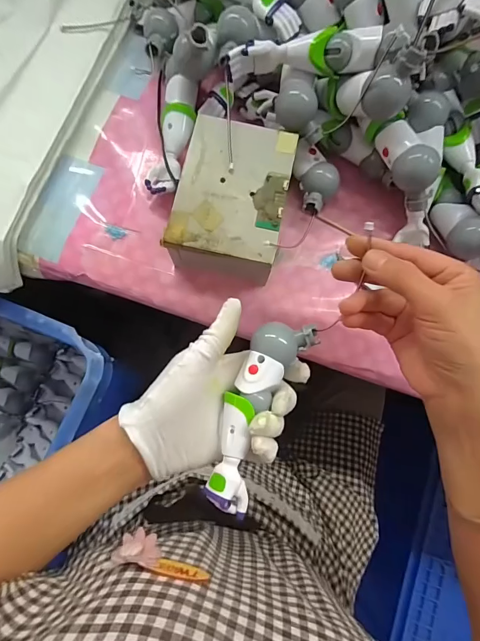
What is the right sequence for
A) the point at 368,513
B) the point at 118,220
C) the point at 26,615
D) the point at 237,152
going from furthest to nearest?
the point at 368,513 → the point at 118,220 → the point at 237,152 → the point at 26,615

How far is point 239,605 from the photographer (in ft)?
0.665

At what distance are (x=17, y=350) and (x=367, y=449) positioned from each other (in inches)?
23.26

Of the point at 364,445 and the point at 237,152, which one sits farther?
the point at 364,445

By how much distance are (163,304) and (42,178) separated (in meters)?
0.169

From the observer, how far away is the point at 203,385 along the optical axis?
24.9cm

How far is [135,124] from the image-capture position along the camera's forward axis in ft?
1.218

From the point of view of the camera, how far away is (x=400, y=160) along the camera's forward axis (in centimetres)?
29.8

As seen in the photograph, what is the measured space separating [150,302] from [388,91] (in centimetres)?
26.8

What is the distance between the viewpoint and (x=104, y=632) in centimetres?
17.2

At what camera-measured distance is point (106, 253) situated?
1.117ft

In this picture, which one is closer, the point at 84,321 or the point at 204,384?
the point at 204,384

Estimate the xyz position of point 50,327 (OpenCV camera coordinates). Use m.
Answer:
(-0.203, 0.007, 0.382)

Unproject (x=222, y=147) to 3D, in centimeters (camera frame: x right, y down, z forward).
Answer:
(-1.5, -15.0, 30.8)

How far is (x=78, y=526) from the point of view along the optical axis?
25.3 centimetres

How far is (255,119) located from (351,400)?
0.418m

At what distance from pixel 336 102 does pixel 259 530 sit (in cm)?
42.2

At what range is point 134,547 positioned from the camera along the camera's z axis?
0.222 m

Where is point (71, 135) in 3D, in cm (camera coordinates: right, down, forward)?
(-17.1, -18.7, 36.0)

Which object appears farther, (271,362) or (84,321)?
(84,321)

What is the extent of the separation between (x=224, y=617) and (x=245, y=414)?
112 millimetres

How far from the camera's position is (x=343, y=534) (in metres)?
0.456

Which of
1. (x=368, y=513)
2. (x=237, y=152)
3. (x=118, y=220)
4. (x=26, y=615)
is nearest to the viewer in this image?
(x=26, y=615)
